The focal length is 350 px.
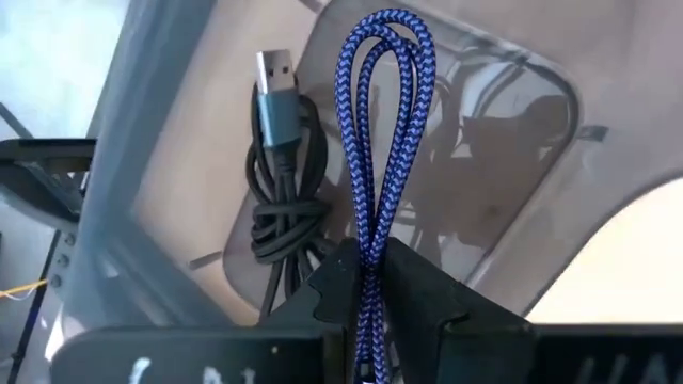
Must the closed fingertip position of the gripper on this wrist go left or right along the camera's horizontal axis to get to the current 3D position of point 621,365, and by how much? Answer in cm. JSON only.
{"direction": "right", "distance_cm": 1.9}

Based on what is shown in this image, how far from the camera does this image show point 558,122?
0.438ft

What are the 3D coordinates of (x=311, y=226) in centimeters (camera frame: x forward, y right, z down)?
(15.6, -1.5, 1.4)

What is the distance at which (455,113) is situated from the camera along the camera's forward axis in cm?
14.9

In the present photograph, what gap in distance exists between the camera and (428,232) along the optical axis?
0.525ft

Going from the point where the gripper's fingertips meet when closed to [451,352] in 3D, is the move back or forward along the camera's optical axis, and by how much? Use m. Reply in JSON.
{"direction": "back", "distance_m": 0.052}

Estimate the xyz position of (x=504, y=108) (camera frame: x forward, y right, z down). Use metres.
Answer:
(0.141, 0.065, -0.035)

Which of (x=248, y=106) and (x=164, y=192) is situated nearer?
(x=248, y=106)

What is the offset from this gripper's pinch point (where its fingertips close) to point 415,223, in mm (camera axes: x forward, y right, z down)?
(52, 23, -6)

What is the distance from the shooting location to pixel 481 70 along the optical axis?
142mm

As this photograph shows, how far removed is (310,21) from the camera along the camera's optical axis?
0.17 meters

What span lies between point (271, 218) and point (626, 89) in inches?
5.84

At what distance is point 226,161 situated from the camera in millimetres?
201

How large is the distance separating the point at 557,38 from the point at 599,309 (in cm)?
10.7

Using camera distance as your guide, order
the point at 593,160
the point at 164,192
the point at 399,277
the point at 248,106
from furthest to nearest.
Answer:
the point at 164,192 → the point at 248,106 → the point at 593,160 → the point at 399,277

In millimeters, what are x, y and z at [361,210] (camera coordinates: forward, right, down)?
(98, 5, 4)

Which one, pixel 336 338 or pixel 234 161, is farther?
pixel 234 161

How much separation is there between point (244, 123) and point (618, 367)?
18.8 cm

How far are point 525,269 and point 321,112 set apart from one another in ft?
0.39

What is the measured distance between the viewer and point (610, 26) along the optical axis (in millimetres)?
122

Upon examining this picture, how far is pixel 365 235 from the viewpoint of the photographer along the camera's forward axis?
0.10 m

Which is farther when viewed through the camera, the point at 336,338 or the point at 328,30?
the point at 328,30

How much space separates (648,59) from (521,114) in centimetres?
4.2

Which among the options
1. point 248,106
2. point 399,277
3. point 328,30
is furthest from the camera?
point 248,106

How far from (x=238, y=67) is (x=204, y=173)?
6.5cm

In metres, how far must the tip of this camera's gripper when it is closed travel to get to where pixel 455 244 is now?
0.06

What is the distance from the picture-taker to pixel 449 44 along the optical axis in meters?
0.15
